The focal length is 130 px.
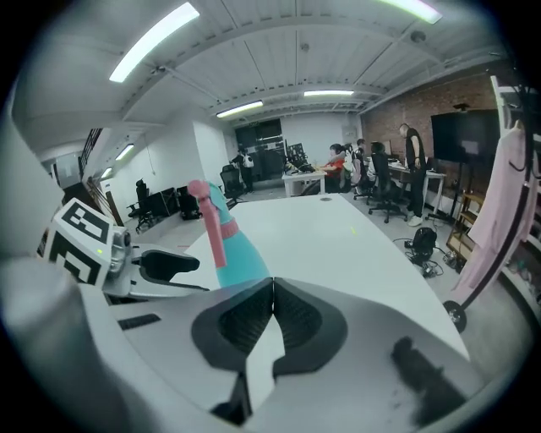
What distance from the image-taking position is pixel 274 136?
4.46 metres

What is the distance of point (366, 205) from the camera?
2.33 metres

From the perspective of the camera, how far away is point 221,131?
3.68 metres

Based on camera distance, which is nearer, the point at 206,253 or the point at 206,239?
the point at 206,253

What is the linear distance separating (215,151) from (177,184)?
1.49 metres

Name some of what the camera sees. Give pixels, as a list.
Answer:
- bottle [232,249]

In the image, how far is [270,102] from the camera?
3220mm

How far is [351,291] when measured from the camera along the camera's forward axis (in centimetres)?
17.9

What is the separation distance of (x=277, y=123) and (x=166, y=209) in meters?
4.82

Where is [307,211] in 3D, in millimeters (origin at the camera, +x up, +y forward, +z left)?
(27, 520, -141)

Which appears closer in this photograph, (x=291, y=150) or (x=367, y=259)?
(x=367, y=259)

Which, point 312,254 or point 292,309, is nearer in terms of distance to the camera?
point 292,309

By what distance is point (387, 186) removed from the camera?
1.47 m

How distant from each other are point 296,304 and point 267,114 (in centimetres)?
538.7

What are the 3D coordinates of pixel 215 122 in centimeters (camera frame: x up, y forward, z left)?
(310.7, 338.2, 187.0)

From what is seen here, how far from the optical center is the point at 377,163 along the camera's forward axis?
151.9 cm

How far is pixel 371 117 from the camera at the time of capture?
2.91m

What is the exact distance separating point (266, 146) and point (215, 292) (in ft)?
17.66
